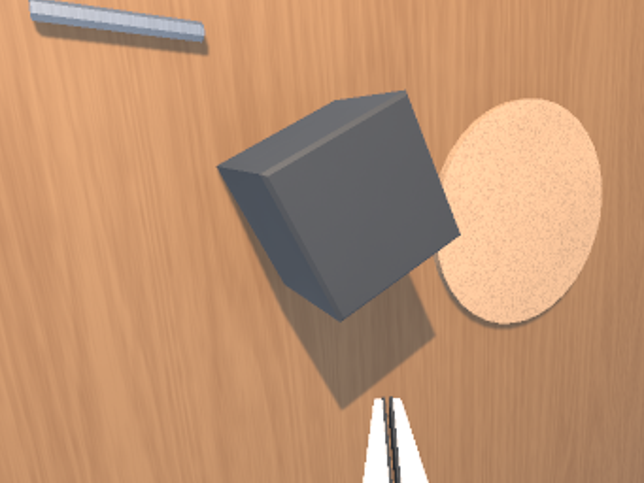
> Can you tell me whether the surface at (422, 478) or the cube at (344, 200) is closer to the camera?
The surface at (422, 478).
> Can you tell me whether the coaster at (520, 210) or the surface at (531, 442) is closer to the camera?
The coaster at (520, 210).
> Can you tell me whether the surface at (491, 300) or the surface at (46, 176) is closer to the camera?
The surface at (46, 176).
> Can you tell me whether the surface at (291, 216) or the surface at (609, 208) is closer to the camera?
The surface at (291, 216).
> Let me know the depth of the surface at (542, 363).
248 mm.
